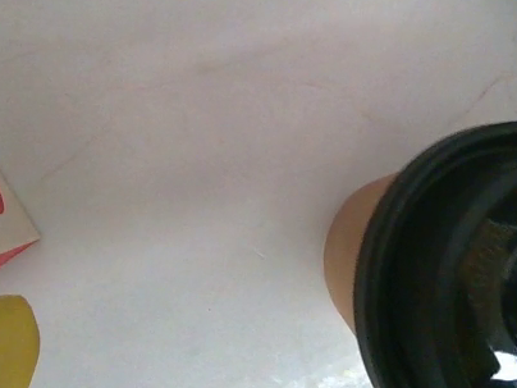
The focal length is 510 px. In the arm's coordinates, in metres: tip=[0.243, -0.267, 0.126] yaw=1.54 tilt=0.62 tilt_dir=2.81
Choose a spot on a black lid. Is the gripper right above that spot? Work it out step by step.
Black lid: pixel (470, 251)
Where the gripper would land: (230, 261)
Error right in the picture ≈ 0.041 m
Error up in the picture ≈ 0.011 m
Picture right, in the arm's axes = (cos(yaw), sin(yaw)) = (cos(1.54), sin(1.54)) = (0.031, 1.000)
Picture up, in the arm's axes = (-sin(yaw), cos(yaw)) = (-1.000, 0.031)
Move = error right × picture right + error up × picture up = 0.041 × (0.031, 1.000) + 0.011 × (-1.000, 0.031) = (-0.010, 0.041) m
Target = tip + move = (0.243, -0.267) + (-0.010, 0.041) = (0.233, -0.226) m
Length of the move = √((-0.010)² + 0.041²) = 0.042 m
Lined up (within 0.02 m)? 0.042 ≥ 0.02, so no
